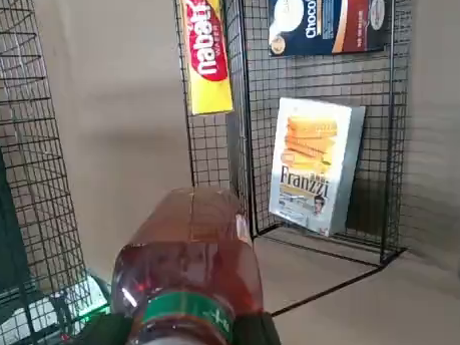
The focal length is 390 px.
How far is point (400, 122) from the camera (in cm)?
43.2
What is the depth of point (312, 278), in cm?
57.6
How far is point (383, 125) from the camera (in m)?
0.444
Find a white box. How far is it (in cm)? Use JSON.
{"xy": [316, 163], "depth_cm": 46.6}
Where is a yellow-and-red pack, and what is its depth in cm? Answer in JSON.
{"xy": [205, 38], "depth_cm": 32.3}
